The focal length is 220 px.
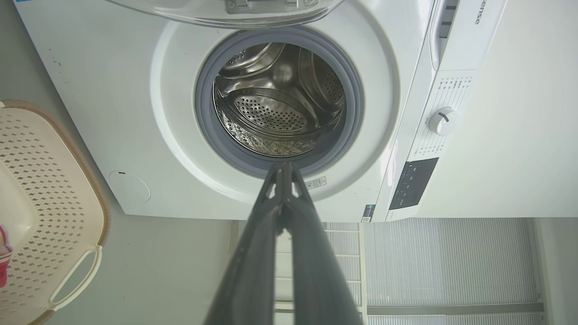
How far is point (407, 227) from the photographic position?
2005 mm

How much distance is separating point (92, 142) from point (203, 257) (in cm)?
97.2

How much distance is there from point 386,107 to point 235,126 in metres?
0.341

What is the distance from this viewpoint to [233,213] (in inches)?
23.79

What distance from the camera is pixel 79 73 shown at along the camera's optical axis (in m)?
0.413

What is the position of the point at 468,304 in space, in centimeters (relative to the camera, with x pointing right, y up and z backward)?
(146.1, -118.4, -170.4)

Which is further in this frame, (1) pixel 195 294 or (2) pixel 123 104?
(1) pixel 195 294

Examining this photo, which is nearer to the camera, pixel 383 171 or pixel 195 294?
pixel 383 171

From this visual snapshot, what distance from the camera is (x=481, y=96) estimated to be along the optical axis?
1.498 feet

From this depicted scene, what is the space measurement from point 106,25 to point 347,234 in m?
2.083

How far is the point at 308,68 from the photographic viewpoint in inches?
29.96

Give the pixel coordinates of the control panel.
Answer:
[413, 183]

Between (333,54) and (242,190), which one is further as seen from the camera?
(242,190)

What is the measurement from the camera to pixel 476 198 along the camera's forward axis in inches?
25.28

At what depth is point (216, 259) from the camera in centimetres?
144.1

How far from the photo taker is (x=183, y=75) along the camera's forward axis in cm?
42.5

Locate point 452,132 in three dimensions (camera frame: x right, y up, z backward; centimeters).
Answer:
(34.4, 5.2, -45.3)

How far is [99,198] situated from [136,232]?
376 millimetres
